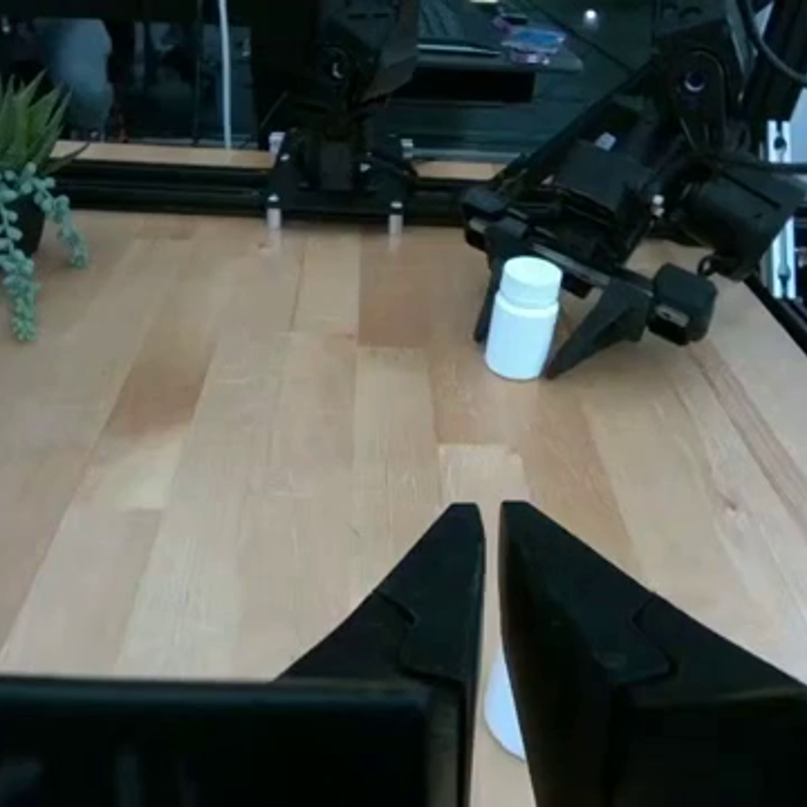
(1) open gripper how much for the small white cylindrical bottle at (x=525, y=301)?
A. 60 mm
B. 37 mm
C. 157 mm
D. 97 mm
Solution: B
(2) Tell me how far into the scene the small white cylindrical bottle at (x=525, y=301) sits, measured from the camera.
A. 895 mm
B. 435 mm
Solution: B
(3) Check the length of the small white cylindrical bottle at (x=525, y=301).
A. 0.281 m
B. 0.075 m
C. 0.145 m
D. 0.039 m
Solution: B
